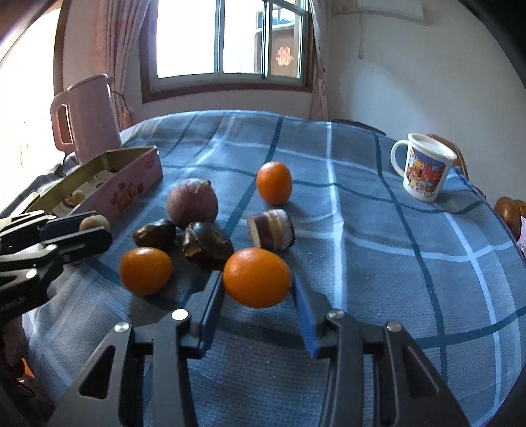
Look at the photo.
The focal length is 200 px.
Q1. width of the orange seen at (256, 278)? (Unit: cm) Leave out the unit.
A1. 3.9

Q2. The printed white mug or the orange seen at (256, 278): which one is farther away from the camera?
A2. printed white mug

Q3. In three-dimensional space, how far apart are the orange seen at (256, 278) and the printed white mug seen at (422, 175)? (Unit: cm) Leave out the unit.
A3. 31.6

